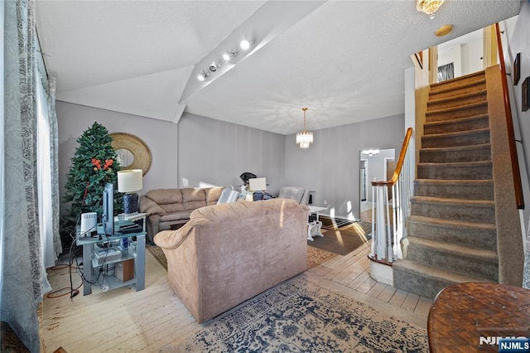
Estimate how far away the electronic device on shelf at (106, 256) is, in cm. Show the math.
Opposite edges: (93, 259), (121, 251)
Real span: about 31.7 cm
Span in the image = sqrt((121 - 93)^2 + (259 - 251)^2) = 29 px
Focal length: about 210 px
Distance from the camera = focal length * real span / span in the image = 210 * 31.7 / 29 = 229.6 cm
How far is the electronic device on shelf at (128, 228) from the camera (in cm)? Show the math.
Opposite edges: (117, 231), (142, 228)
Real span: about 28.7 cm
Span in the image = sqrt((142 - 117)^2 + (231 - 228)^2) = 25 px
Distance from the camera = focal length * real span / span in the image = 210 * 28.7 / 25 = 241.1 cm
